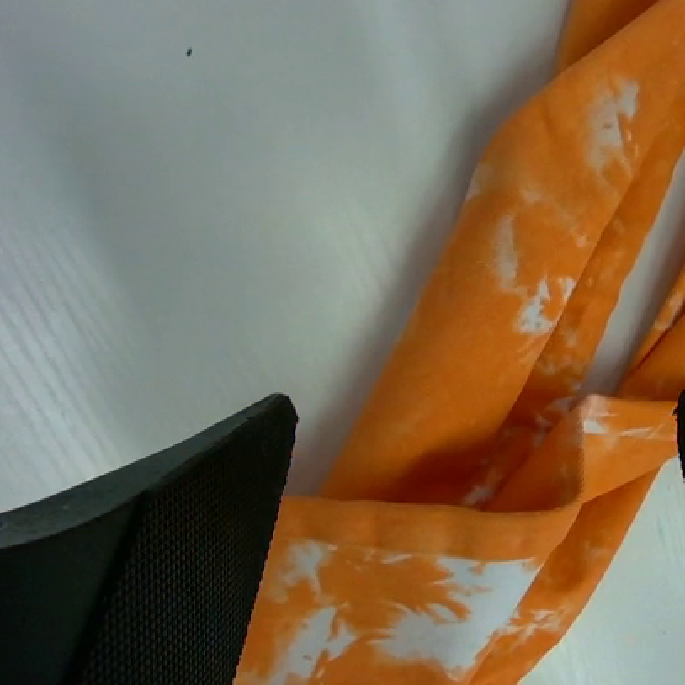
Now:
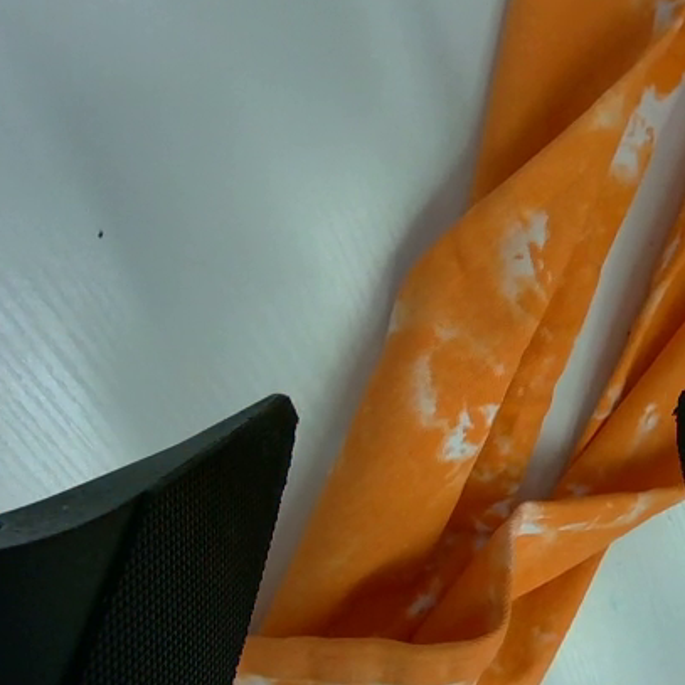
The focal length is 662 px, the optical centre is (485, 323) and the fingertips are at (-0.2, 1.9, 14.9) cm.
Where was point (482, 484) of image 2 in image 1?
[545, 377]
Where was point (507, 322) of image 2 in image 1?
[592, 192]
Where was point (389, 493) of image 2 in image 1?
[462, 359]
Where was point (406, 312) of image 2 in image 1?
[490, 172]
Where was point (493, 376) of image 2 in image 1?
[575, 246]
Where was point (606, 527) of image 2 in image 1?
[666, 440]
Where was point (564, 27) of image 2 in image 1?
out of view
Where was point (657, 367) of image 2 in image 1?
out of view
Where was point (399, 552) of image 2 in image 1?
[465, 428]
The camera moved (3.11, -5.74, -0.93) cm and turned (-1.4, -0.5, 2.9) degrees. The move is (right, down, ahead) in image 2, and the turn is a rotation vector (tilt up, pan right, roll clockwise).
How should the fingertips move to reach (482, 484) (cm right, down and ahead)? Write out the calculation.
In image 1: (545, 377)
Lens distortion: small
With the camera's turn undone = (545, 377) rotated by (1.4, 0.5, -2.9) degrees = (553, 358)
Shift in y = 358 - 484 = -126 px
Pixels from centre = 358 - 323 = 35 px
Depth = (focal length * move down - pixels from centre * move ahead) / shift = (662 * (-5.74) - 35 * (-0.93)) / (-126) = (-3799.88 - (-32.55)) / (-126) = -3767.33 / (-126) = 29.9 cm
Right of the camera = (x - centre x) * depth / focal length = (482 - 485) * 29.9 / 662 = -0.1 cm
Down from the camera = (y - centre y) * depth / focal length = (484 - 323) * 29.9 / 662 = 7.3 cm
From the fingertips = (right, down, depth) - fingertips = (-0.1, 7.3, 29.9) - (-0.2, 1.9, 14.9) = (0.1, 5.4, 15.0) cm
Between the fingers? no
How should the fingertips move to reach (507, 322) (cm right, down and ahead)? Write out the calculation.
In image 1: (592, 192)
Lens distortion: small
With the camera's turn undone = (592, 192) rotated by (1.4, 0.5, -2.9) degrees = (591, 169)
Shift in y = 169 - 322 = -153 px
Pixels from centre = 169 - 323 = -154 px
Depth = (focal length * move down - pixels from centre * move ahead) / shift = (662 * (-5.74) - (-154) * (-0.93)) / (-153) = (-3799.88 - 143.22) / (-153) = -3943.1 / (-153) = 25.8 cm
Right of the camera = (x - centre x) * depth / focal length = (507 - 485) * 25.8 / 662 = 0.9 cm
Down from the camera = (y - centre y) * depth / focal length = (322 - 323) * 25.8 / 662 = 0.0 cm
From the fingertips = (right, down, depth) - fingertips = (0.9, 0.0, 25.8) - (-0.2, 1.9, 14.9) = (1.1, -1.9, 10.9) cm
Between the fingers? no
